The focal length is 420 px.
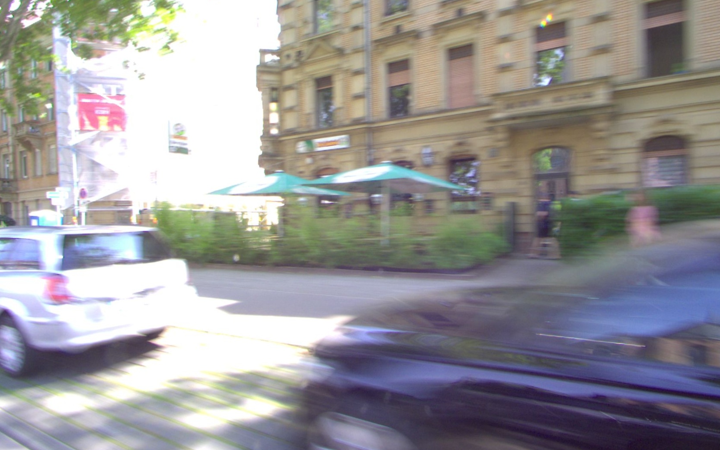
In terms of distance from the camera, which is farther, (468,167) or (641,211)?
(468,167)

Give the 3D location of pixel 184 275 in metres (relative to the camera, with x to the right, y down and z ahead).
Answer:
(-2.19, 0.61, 5.33)

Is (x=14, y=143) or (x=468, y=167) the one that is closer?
(x=468, y=167)

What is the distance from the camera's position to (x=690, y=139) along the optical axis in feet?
39.4

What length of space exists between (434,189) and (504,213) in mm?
2457

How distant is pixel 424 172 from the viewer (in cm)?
1606

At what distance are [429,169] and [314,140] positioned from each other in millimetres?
5319

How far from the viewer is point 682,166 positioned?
12.3 metres

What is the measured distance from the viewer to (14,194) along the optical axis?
111 feet

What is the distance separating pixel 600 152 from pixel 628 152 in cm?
79

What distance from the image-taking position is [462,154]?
50.6 ft

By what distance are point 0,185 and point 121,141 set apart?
14.8 meters

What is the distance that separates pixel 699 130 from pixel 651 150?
1204 millimetres

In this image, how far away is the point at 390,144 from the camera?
54.9ft

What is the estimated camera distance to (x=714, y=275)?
1498mm

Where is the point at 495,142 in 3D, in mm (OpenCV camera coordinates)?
(4685, -2720, 14600)

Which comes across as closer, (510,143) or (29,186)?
(510,143)

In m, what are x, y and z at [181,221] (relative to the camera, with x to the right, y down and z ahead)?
(-6.11, -0.10, 14.67)

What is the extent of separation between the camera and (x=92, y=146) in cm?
2570

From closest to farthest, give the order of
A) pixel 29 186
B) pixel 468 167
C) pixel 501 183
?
1. pixel 501 183
2. pixel 468 167
3. pixel 29 186

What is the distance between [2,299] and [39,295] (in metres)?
0.60

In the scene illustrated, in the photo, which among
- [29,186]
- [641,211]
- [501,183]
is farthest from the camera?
[29,186]

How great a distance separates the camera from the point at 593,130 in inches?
512
